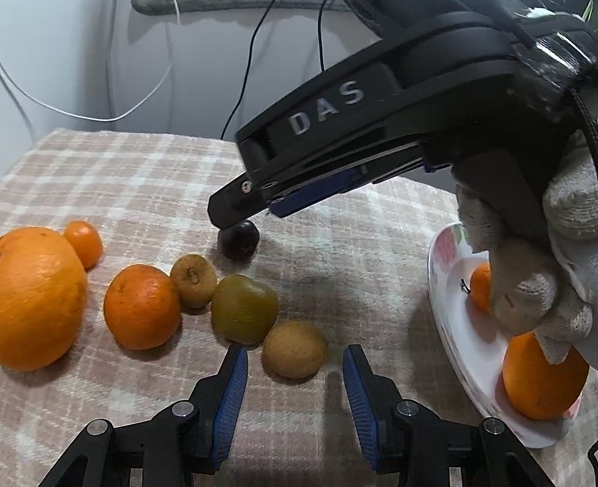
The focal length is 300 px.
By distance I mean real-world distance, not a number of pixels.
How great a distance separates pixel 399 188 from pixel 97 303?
0.908 feet

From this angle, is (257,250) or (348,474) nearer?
(348,474)

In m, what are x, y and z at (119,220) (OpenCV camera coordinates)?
(-0.121, -0.018, 0.173)

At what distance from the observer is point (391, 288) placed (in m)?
0.190

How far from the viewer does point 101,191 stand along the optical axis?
188mm

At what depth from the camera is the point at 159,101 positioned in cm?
39.0

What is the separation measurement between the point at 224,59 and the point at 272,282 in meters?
0.355

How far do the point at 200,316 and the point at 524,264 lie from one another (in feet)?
0.482

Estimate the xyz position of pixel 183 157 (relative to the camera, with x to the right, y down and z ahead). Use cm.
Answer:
(-9.8, -7.6, 23.4)

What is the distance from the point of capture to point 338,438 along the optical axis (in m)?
0.116

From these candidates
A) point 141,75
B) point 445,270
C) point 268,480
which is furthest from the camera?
point 141,75

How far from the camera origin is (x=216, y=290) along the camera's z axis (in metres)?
0.135

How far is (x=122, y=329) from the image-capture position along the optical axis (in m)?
0.107

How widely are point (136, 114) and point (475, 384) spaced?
21.07 inches

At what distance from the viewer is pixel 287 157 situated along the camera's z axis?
3.09 inches

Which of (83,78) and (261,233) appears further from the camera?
(83,78)

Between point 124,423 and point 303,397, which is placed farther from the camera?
point 303,397

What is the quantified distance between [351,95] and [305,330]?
101mm

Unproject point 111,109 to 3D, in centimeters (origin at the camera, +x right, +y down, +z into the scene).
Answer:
(-30.8, -23.3, 38.2)

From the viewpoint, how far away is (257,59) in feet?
1.186

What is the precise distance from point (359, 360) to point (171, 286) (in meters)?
0.088

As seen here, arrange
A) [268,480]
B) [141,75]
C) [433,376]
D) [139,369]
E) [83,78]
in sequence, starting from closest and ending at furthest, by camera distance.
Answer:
[268,480], [139,369], [433,376], [83,78], [141,75]

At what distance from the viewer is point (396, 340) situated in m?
0.164
